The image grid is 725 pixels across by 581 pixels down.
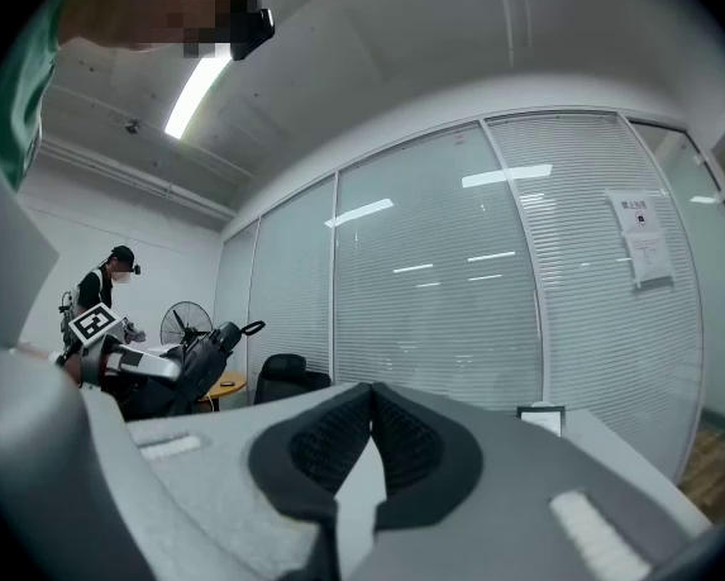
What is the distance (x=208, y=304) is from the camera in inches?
91.20

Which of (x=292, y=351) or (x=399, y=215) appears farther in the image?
(x=292, y=351)

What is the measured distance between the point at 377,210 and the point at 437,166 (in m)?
0.46

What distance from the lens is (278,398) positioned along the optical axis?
1035 millimetres

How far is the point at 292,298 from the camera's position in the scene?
4.636 feet

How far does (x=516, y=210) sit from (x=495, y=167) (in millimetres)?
297

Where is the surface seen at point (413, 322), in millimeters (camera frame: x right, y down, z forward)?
(251, 158, 922)

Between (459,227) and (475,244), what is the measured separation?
0.12 metres

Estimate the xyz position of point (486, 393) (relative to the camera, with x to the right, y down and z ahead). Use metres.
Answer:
(0.540, 0.454, 0.684)

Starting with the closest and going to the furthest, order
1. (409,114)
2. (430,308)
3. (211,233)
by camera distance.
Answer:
(430,308), (409,114), (211,233)

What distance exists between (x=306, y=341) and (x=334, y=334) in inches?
9.76

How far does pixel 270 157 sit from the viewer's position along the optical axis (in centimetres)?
230.1

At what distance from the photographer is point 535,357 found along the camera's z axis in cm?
60.2

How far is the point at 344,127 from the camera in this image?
154.0cm

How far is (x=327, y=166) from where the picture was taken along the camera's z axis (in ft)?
4.97

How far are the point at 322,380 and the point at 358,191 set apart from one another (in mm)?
1270

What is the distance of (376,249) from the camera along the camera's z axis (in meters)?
1.10

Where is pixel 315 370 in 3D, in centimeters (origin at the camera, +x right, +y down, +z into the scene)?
(-31.0, 52.2, 118.8)

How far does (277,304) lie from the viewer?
1504mm

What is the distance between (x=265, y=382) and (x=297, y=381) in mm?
263

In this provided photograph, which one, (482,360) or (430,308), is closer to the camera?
(482,360)

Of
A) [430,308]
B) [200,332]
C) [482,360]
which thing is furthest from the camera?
[200,332]

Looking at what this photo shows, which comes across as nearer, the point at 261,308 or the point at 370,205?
the point at 370,205
